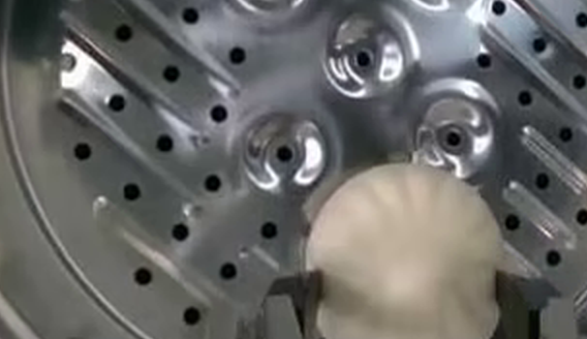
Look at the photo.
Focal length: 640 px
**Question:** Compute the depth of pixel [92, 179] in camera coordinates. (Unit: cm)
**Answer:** Close to 27.1 cm.

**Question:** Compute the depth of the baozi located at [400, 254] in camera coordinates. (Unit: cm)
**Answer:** Close to 23.1 cm.

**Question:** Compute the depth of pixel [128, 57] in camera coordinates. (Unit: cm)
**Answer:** Close to 26.9 cm.

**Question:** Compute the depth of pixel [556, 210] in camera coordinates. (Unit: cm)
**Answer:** Close to 27.6 cm.

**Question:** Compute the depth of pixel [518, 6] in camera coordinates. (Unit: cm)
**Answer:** Close to 27.0 cm.

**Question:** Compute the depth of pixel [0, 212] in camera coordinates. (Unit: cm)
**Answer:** Close to 23.2 cm.

